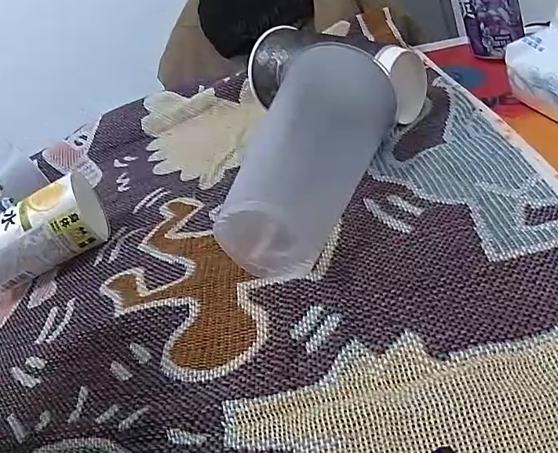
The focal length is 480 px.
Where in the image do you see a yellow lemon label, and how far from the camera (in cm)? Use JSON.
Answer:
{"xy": [40, 240], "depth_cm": 33.7}

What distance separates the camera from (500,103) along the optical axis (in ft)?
1.230

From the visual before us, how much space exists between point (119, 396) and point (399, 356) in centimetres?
14.2

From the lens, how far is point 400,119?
35.9 cm

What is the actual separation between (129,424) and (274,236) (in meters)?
0.116

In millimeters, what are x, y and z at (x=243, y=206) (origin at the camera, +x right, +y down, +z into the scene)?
(-17, -10, 239)

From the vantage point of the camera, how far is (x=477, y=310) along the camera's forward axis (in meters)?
0.201

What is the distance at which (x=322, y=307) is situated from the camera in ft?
0.775

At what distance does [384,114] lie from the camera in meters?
0.314

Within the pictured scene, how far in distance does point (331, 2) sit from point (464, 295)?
2.507 feet

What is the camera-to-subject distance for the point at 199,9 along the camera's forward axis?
101.8cm

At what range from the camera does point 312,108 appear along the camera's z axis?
0.291 m

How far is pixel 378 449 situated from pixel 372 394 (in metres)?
0.026

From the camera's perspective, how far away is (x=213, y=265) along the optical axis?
0.966ft

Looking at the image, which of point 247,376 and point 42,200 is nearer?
point 247,376

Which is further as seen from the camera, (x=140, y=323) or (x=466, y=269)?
(x=140, y=323)

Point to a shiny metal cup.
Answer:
(275, 60)

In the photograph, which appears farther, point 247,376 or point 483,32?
point 483,32

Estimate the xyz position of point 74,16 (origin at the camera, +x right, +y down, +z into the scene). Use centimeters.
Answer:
(-72.7, -82.4, 157.8)
